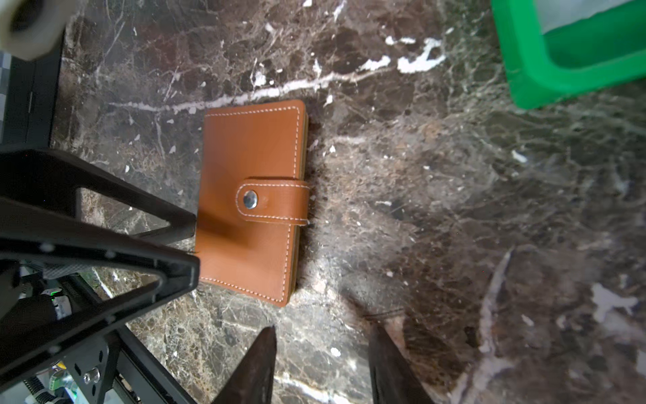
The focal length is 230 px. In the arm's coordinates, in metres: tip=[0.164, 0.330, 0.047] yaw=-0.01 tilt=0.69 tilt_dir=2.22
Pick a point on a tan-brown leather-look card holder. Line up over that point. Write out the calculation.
Tan-brown leather-look card holder: at (254, 191)
Going straight down, the gripper lands at: (345, 311)
Error right in the picture ≈ -0.045 m
Error up in the picture ≈ 0.062 m
Picture right, in the arm's axes = (cos(yaw), sin(yaw)) = (cos(-0.01), sin(-0.01)) = (1.000, -0.010)
Picture up, in the arm's axes = (-sin(yaw), cos(yaw)) = (0.010, 1.000)
Move = error right × picture right + error up × picture up = -0.045 × (1.000, -0.010) + 0.062 × (0.010, 1.000) = (-0.044, 0.062) m
New position = tip + move = (0.164, 0.330) + (-0.044, 0.062) = (0.120, 0.392) m
Distance to move = √((-0.044)² + 0.062²) = 0.076 m
Already lined up (within 0.02 m)? 0.076 ≥ 0.02, so no
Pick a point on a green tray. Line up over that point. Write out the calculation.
Green tray: at (588, 55)
Going straight down, the gripper lands at: (345, 311)
Error right in the picture ≈ 0.098 m
Error up in the picture ≈ 0.104 m
Picture right, in the arm's axes = (cos(yaw), sin(yaw)) = (cos(-0.01), sin(-0.01)) = (1.000, -0.010)
Picture up, in the arm's axes = (-sin(yaw), cos(yaw)) = (0.010, 1.000)
Move = error right × picture right + error up × picture up = 0.098 × (1.000, -0.010) + 0.104 × (0.010, 1.000) = (0.099, 0.103) m
New position = tip + move = (0.164, 0.330) + (0.099, 0.103) = (0.263, 0.433) m
Distance to move = √(0.099² + 0.103²) = 0.143 m
Already lined up (within 0.02 m)? 0.143 ≥ 0.02, so no
